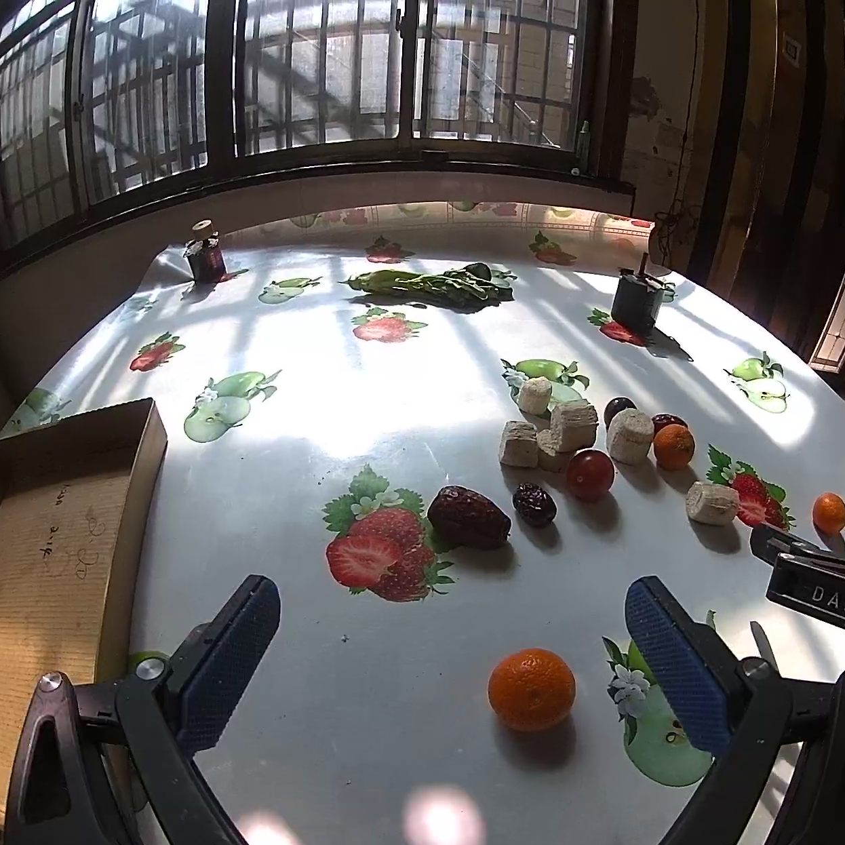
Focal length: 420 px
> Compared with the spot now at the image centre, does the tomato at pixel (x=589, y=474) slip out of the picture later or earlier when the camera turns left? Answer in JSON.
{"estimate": "earlier"}
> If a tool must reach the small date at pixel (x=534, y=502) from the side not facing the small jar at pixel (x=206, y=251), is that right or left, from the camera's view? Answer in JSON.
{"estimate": "right"}
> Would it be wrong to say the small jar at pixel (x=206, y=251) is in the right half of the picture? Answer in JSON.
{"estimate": "yes"}
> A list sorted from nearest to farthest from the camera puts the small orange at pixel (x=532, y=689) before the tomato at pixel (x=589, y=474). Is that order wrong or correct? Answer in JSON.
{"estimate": "correct"}
